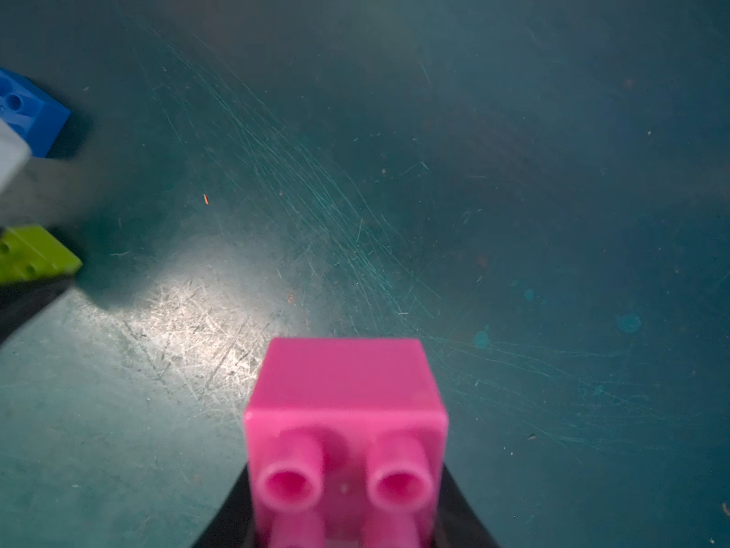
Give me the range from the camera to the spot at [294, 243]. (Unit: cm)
approx. 20.0 centimeters
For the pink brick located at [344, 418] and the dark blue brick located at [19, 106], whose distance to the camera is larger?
the dark blue brick
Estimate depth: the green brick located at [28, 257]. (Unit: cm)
approx. 15.5 centimeters
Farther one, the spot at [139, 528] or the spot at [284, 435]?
the spot at [139, 528]
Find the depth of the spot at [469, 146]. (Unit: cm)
approx. 21.1 centimeters
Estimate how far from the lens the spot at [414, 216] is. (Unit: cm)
approx. 21.2 centimeters
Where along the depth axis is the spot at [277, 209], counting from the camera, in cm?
approx. 19.4 centimeters
